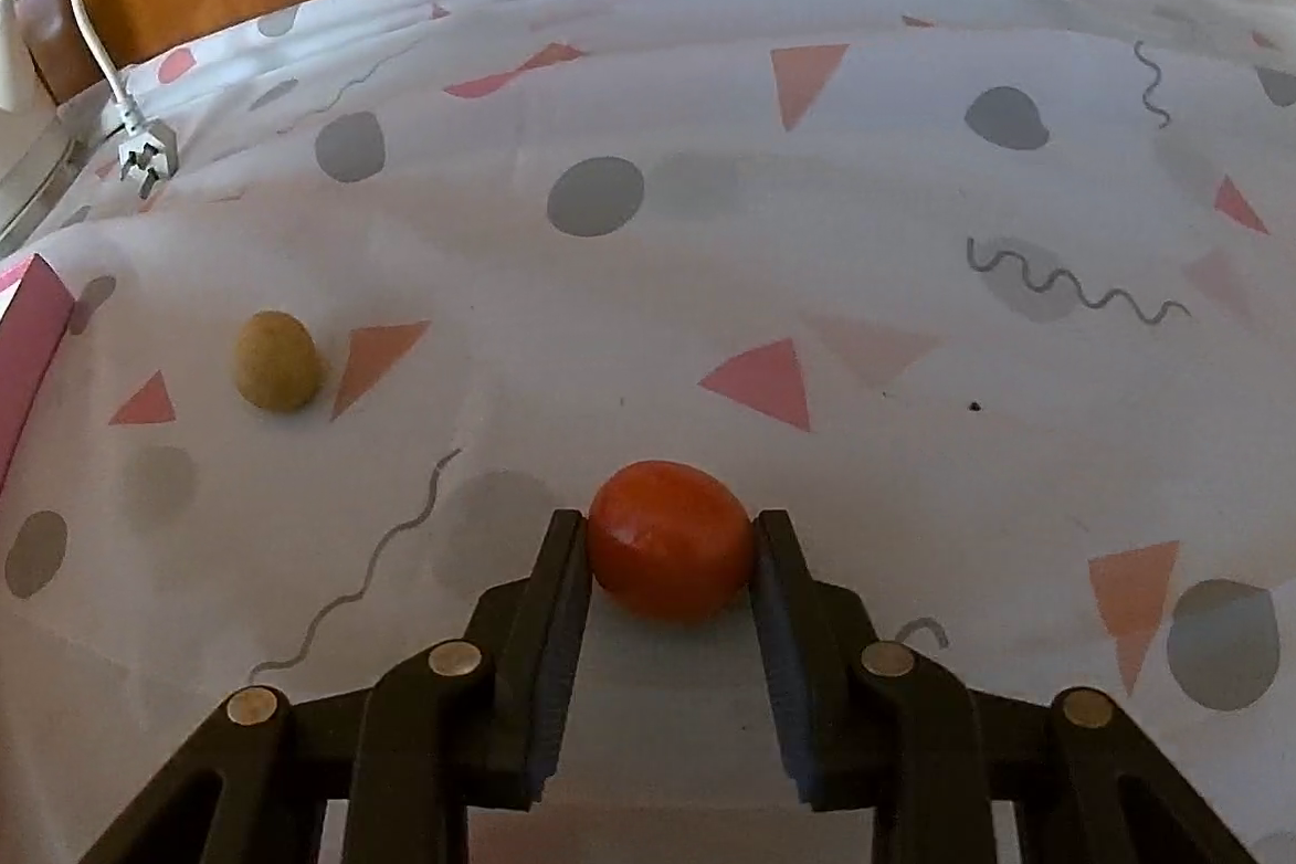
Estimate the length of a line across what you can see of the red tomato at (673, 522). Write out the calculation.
Physical size: about 2.7 cm
Edge pixels: (657, 619), (683, 464)
Size in the image = sqrt((683 - 657)^2 + (619 - 464)^2) = 157 px
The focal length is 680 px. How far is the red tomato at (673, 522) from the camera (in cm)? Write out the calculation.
Distance = focal length * physical size / size in the image = 680 * 2.7 / 157 = 11.7 cm
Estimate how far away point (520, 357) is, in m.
0.166
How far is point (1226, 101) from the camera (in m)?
0.179
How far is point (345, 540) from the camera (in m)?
0.136
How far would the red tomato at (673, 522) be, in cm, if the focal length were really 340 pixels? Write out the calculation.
Distance = focal length * physical size / size in the image = 340 * 2.7 / 157 = 5.8 cm
